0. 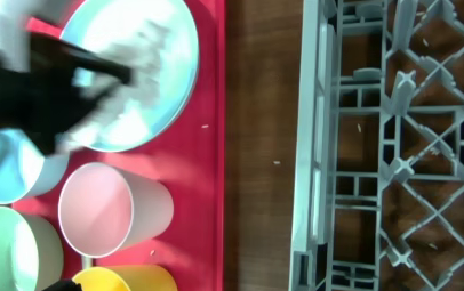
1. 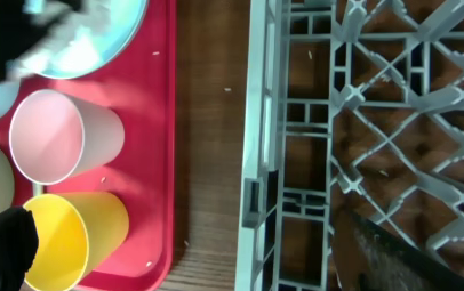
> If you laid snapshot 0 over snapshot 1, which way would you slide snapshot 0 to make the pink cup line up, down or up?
Up
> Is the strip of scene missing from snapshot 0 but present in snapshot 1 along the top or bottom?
Bottom
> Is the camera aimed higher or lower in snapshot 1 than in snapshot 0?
Lower
